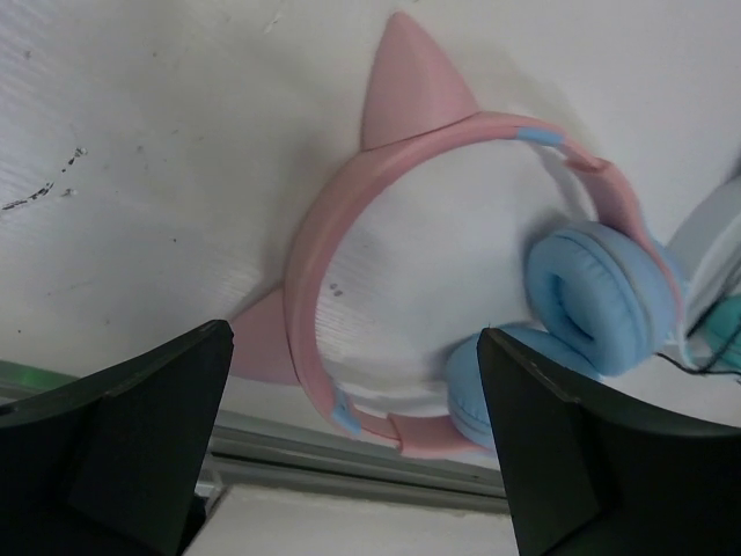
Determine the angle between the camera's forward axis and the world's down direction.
39 deg
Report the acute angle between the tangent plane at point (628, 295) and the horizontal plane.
39 deg
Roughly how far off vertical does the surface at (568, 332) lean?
5 deg
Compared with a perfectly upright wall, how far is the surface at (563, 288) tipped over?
13 deg
